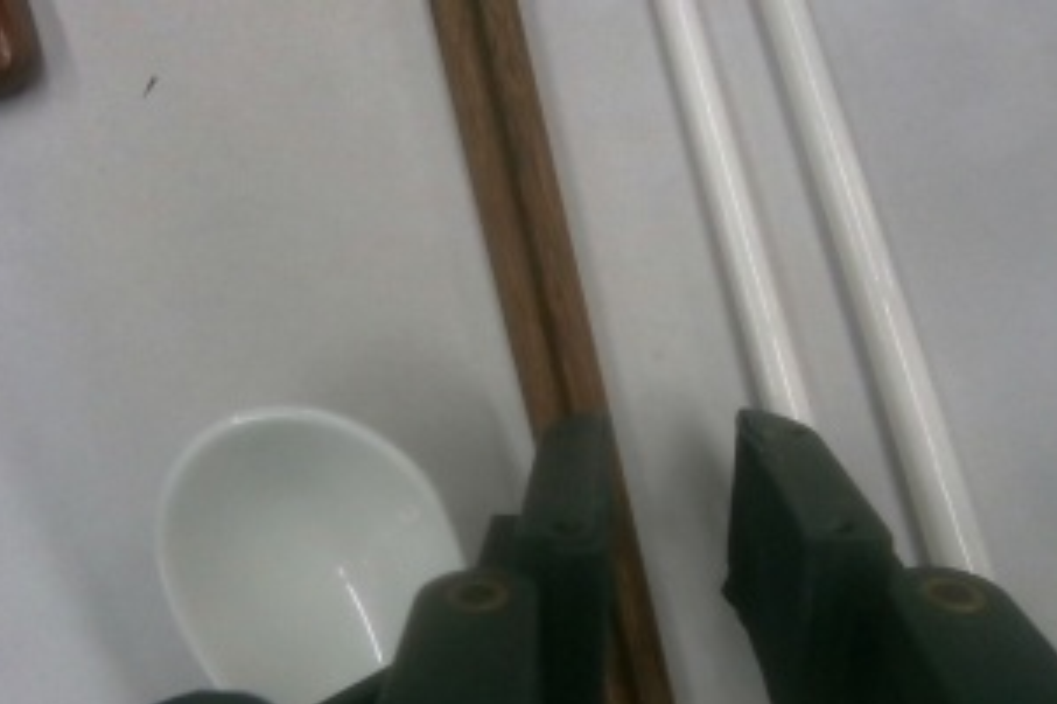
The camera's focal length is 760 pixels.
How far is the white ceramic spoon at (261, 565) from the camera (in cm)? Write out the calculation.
Actual size: about 4.1 cm
Edge pixels: (173, 613), (426, 478)
Size in pixels = sqrt((426 - 173)^2 + (613 - 478)^2) = 287 px
Distance from the camera = focal length * actual size / size in pixels = 760 * 4.1 / 287 = 10.9 cm
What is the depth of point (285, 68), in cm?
12.6
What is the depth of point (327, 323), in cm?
12.4
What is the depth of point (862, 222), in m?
0.121
